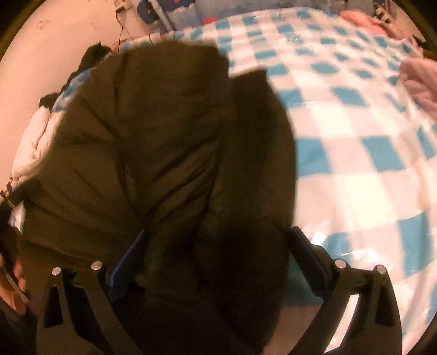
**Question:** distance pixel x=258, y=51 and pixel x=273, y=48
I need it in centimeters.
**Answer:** 4.5

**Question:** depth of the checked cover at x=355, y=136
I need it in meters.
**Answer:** 0.155

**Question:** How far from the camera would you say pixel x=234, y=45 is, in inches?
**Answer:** 16.2

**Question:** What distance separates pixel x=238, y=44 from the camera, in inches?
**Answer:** 16.0

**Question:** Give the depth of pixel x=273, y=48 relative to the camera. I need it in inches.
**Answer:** 13.4

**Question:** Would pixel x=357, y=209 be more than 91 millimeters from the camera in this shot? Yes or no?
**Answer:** Yes

